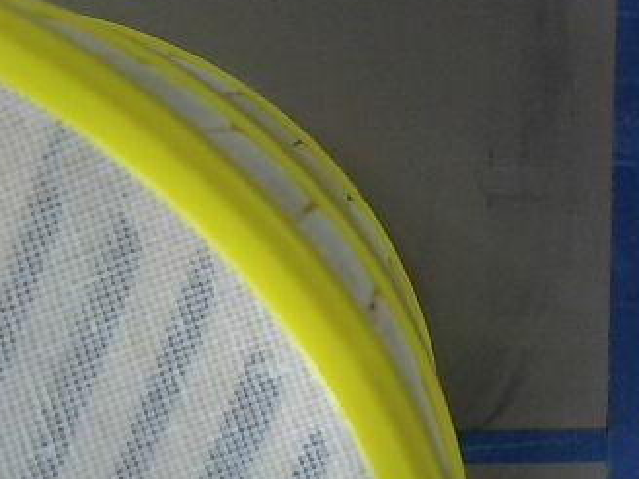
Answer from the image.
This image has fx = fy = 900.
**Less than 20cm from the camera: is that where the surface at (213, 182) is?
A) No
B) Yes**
B) Yes

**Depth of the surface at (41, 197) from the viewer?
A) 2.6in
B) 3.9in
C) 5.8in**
C) 5.8in

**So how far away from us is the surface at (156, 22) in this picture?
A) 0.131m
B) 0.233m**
B) 0.233m

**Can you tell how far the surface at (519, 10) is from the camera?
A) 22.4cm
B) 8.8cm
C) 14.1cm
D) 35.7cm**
A) 22.4cm

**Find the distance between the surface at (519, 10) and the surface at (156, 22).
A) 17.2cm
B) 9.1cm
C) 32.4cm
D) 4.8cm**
B) 9.1cm

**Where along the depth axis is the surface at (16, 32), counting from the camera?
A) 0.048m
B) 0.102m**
B) 0.102m

